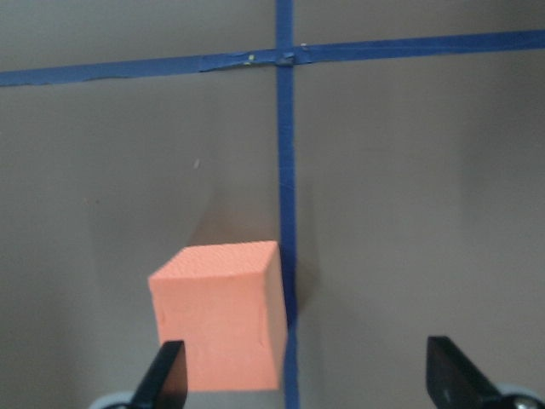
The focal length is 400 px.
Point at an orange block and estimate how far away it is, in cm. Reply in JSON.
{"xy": [218, 294], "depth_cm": 19.2}
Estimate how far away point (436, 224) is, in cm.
23.4
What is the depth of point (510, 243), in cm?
23.2
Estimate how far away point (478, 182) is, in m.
0.228
